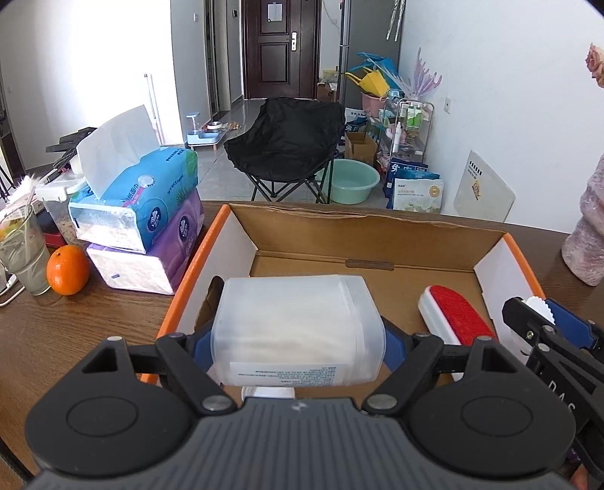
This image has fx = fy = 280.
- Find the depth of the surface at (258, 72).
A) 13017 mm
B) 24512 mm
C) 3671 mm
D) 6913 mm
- C) 3671 mm
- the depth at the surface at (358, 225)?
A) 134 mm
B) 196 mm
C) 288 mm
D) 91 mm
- C) 288 mm
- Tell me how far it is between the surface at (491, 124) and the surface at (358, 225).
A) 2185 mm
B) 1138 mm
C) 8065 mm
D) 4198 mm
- B) 1138 mm
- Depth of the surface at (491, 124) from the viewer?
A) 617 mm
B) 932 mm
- B) 932 mm
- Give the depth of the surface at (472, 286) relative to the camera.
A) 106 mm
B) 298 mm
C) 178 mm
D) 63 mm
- B) 298 mm
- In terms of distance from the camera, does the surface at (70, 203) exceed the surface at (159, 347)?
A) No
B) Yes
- B) Yes
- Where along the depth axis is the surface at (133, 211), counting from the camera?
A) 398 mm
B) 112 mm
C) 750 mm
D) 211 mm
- D) 211 mm
